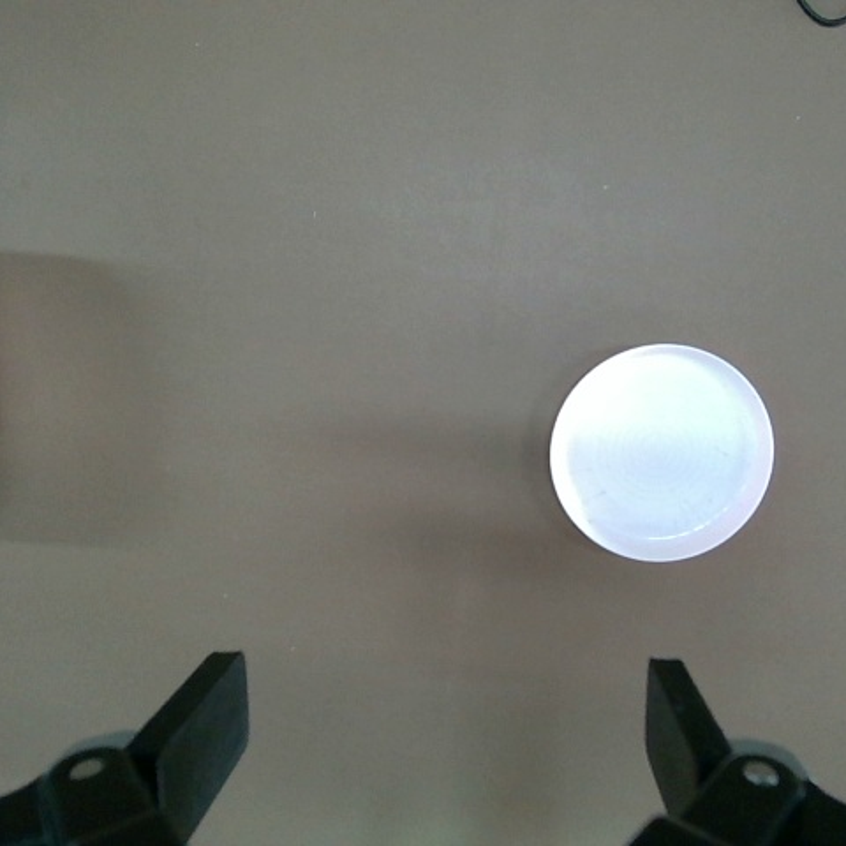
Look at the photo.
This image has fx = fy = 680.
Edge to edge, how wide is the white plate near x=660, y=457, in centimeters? 18.4 cm
